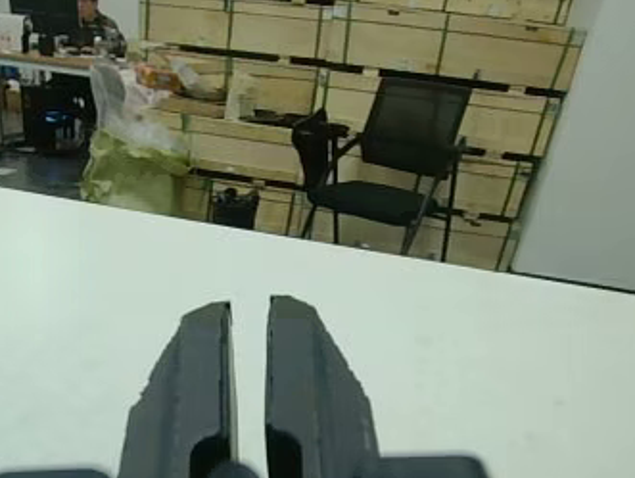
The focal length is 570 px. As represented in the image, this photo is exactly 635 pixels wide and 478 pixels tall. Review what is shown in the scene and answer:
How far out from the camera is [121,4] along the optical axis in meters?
4.188

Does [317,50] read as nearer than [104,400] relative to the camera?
No

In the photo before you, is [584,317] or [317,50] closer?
[584,317]

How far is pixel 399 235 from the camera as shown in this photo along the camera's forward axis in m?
2.568

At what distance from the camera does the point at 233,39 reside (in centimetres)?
281.9

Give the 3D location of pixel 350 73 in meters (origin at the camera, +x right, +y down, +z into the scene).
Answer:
(0.134, -0.714, 2.704)

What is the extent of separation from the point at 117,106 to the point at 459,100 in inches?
55.49

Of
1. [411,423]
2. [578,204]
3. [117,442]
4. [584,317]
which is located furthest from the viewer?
[578,204]

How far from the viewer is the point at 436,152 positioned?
2.388 meters

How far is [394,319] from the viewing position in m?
0.453

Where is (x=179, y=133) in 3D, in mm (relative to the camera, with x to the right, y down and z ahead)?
(-600, -454, 2521)

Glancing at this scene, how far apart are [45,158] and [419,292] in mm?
3518

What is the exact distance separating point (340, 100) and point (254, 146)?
0.439 m

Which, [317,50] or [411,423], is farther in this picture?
[317,50]

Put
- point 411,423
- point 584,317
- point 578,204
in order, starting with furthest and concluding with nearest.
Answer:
point 578,204, point 584,317, point 411,423

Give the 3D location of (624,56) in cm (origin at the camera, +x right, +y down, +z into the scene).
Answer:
(109.9, -64.1, 233.3)

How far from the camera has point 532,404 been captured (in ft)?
1.181

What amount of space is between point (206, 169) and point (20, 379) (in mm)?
2487

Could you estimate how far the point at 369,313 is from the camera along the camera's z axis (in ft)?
1.506

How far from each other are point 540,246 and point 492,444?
237.7 centimetres

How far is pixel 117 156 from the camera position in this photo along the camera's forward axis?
239.1 centimetres

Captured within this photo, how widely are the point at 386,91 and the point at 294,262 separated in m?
2.078

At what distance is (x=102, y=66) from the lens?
8.338 ft
